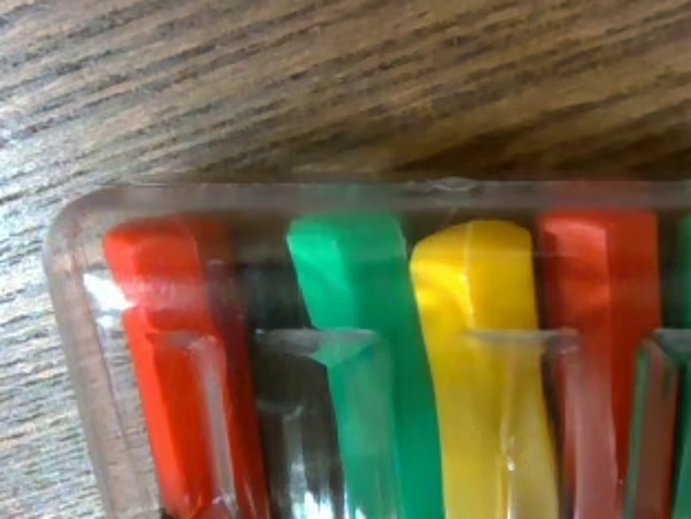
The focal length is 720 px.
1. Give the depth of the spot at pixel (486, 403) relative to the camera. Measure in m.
0.06m
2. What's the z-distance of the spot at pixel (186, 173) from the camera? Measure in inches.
3in
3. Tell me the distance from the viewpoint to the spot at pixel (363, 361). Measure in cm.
6cm
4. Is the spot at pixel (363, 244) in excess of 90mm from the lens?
No
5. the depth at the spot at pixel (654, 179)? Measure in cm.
7cm
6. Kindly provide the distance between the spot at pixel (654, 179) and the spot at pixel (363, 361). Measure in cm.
4cm
